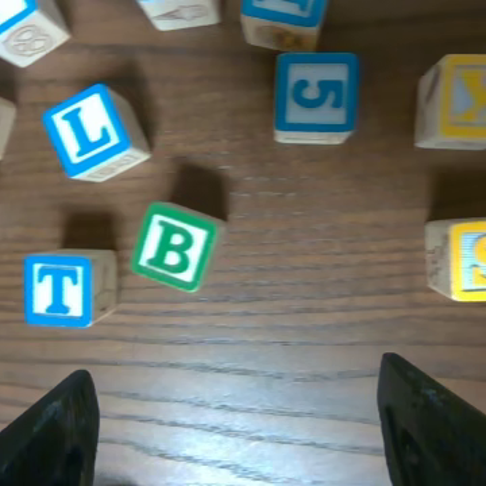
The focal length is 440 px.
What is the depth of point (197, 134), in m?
0.203
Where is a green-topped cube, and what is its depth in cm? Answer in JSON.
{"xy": [180, 234], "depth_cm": 17.7}
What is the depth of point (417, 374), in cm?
8.1
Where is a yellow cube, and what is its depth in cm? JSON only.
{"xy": [474, 88], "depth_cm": 15.9}
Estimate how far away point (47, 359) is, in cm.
22.1
